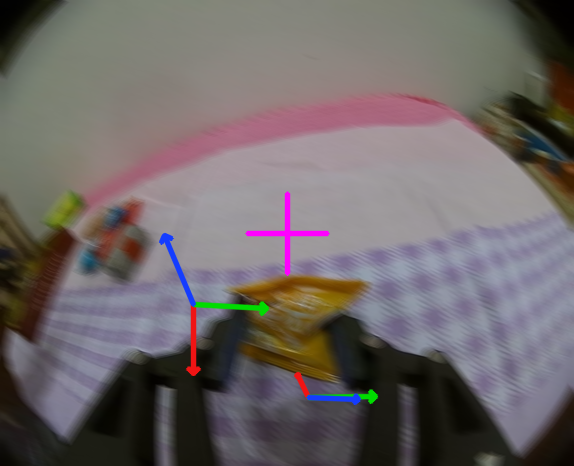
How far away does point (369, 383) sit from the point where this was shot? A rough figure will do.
6 cm
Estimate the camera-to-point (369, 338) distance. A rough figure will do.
8 cm
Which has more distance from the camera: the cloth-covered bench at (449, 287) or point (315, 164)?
Point (315, 164)
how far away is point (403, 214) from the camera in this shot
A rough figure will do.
16 cm
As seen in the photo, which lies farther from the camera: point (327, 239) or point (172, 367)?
Point (327, 239)
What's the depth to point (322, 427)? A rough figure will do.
8 cm
